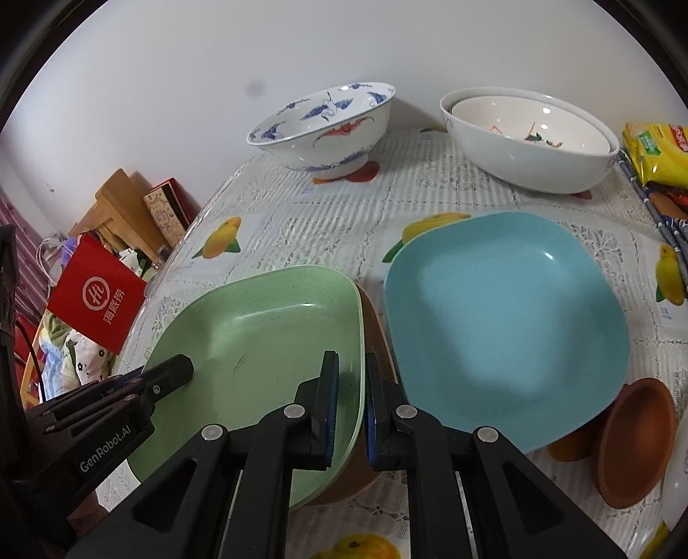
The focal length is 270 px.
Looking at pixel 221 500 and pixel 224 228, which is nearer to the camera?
pixel 221 500

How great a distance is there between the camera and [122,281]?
0.51 metres

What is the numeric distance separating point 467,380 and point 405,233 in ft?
0.38

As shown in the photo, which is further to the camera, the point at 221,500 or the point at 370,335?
the point at 370,335

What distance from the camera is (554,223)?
0.14 meters

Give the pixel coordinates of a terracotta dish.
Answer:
[637, 434]

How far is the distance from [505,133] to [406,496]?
367 mm

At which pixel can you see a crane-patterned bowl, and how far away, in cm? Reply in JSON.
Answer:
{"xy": [327, 129], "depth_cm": 20.2}

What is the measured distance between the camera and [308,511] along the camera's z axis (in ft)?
0.38

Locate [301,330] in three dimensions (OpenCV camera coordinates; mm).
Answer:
(-30, 23, 162)

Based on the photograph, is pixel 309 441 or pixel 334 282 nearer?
pixel 309 441

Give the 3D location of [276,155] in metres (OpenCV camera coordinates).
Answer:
(-0.074, -0.140, 0.236)

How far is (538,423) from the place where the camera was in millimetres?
97

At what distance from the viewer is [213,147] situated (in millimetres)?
438

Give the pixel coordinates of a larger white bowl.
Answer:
(529, 138)

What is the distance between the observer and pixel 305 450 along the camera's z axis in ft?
0.21

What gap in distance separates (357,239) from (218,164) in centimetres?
45.1

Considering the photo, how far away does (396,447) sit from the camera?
0.07 m

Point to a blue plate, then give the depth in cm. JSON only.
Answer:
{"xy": [508, 327], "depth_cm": 14.2}

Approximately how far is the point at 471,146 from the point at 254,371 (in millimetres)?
241

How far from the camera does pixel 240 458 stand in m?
0.06
